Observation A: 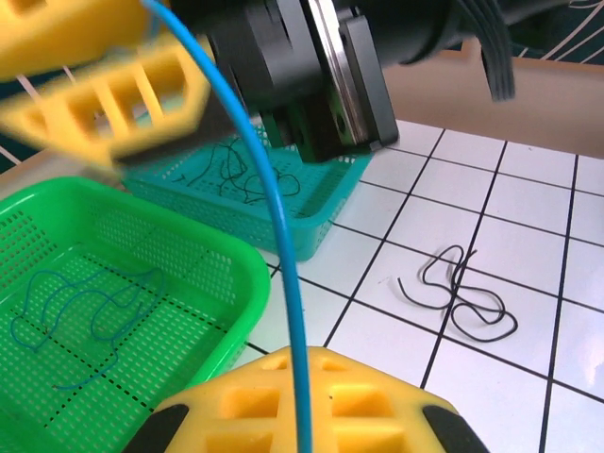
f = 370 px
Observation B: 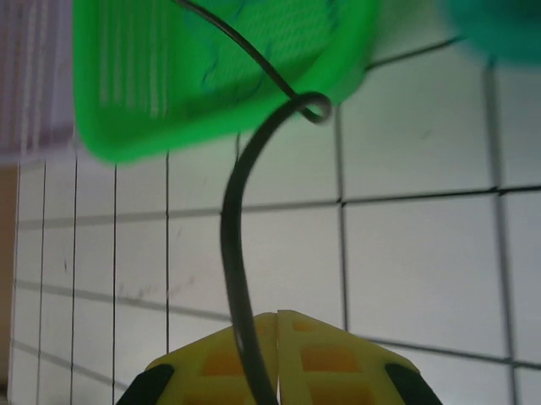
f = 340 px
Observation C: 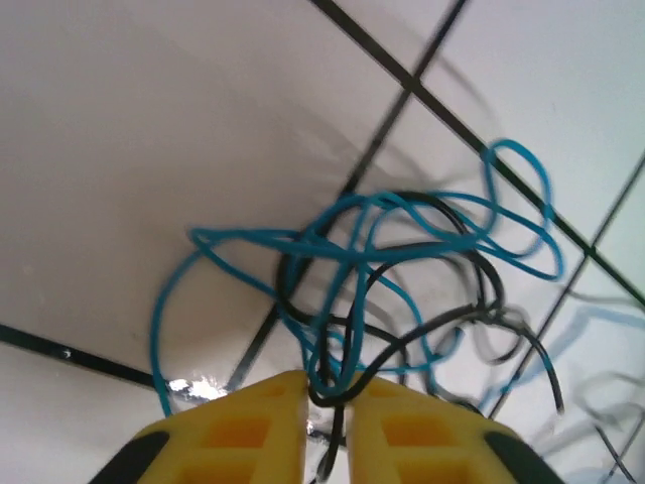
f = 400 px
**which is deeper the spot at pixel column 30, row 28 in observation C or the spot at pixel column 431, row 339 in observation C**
The spot at pixel column 431, row 339 in observation C

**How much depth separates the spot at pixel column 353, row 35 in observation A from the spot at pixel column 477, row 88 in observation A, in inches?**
Approx. 21.2 inches

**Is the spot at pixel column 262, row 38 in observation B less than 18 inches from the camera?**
Yes

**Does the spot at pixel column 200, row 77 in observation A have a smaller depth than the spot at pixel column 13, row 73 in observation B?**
Yes

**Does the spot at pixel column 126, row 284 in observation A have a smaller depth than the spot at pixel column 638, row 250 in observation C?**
No

